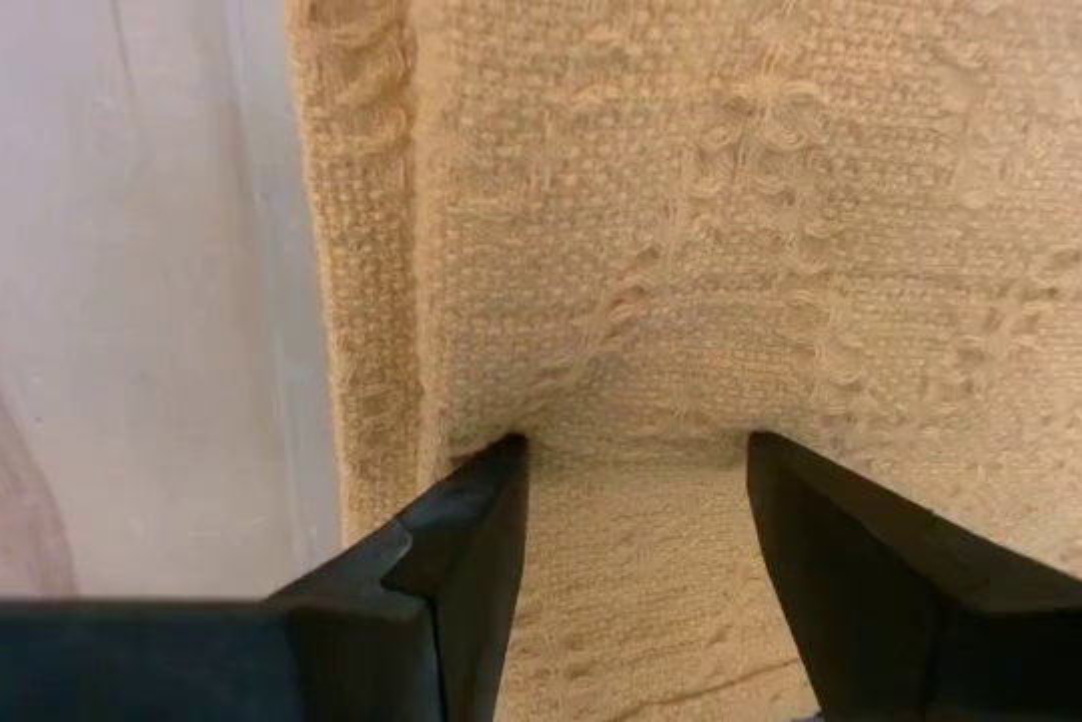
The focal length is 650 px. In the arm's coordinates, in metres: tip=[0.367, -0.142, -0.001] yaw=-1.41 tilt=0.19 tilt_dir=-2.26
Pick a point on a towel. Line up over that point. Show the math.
Towel: at (622, 434)
Where the gripper would land: (629, 457)
Error right in the picture: about -0.002 m
Error up in the picture: about 0.005 m
Picture right, in the arm's axes = (cos(yaw), sin(yaw)) = (cos(-1.41), sin(-1.41)) = (0.160, -0.987)
Picture up, in the arm's axes = (-sin(yaw), cos(yaw)) = (0.987, 0.160)
Move = error right * picture right + error up * picture up = -0.002 * (0.160, -0.987) + 0.005 * (0.987, 0.160) = (0.005, 0.003) m
Goal = tip + move = (0.367, -0.142) + (0.005, 0.003) = (0.372, -0.139) m
Distance to move = sqrt(0.005^2 + 0.003^2) = 0.006 m
Already lined up (within 0.02 m)? 0.006 < 0.02, so yes
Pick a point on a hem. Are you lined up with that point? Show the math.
Hem: at (365, 301)
Where the gripper would land: (629, 457)
Error right in the picture: about -0.041 m
Error up in the picture: about 0.031 m
Picture right, in the arm's axes = (cos(yaw), sin(yaw)) = (cos(-1.41), sin(-1.41)) = (0.160, -0.987)
Picture up, in the arm's axes = (-sin(yaw), cos(yaw)) = (0.987, 0.160)
Move = error right * picture right + error up * picture up = -0.041 * (0.160, -0.987) + 0.031 * (0.987, 0.160) = (0.024, 0.045) m
Goal = tip + move = (0.367, -0.142) + (0.024, 0.045) = (0.391, -0.097) m
Distance to move = sqrt(0.024^2 + 0.045^2) = 0.051 m
Lined up (within 0.02 m)? 0.051 >= 0.02, so no
